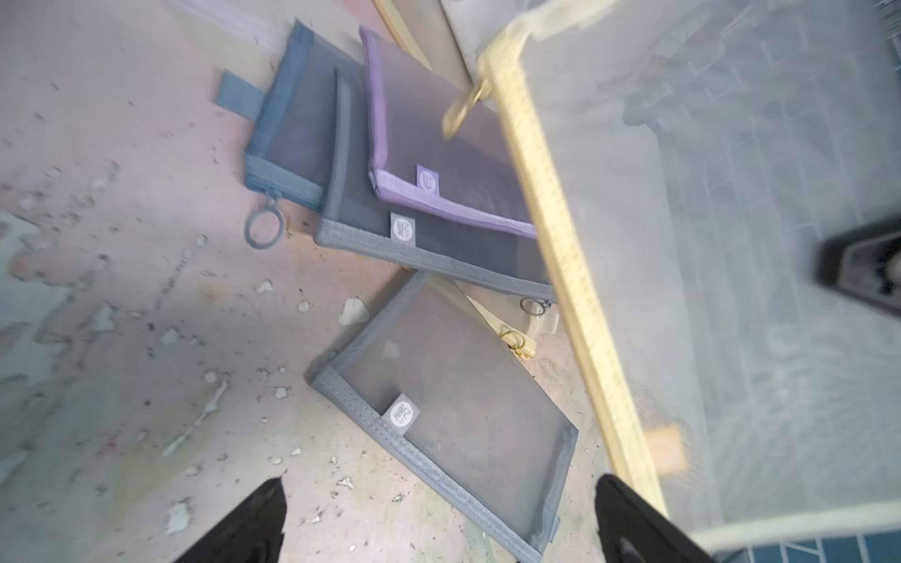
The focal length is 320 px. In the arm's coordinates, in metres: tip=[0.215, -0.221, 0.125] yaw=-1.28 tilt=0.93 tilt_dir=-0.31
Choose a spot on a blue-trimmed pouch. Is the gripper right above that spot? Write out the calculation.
Blue-trimmed pouch: pixel (288, 123)
Spot straight below the gripper: (320, 435)
Gap right in the image ~ -0.039 m
Gap up in the image ~ 0.179 m
Image right, in the arm's axes = (cos(yaw), sin(yaw)) = (cos(-1.28), sin(-1.28)) = (0.287, -0.958)
Image up, in the arm's axes = (-sin(yaw), cos(yaw)) = (0.958, 0.287)
Move = gap right * image right + gap up * image up = -0.039 * (0.287, -0.958) + 0.179 * (0.958, 0.287) = (0.160, 0.089) m
Goal = tip + move = (0.215, -0.221) + (0.160, 0.089) = (0.375, -0.132) m
Length of the move = sqrt(0.160**2 + 0.089**2) = 0.183 m
Lined up (within 0.02 m)? 0.183 >= 0.02, so no
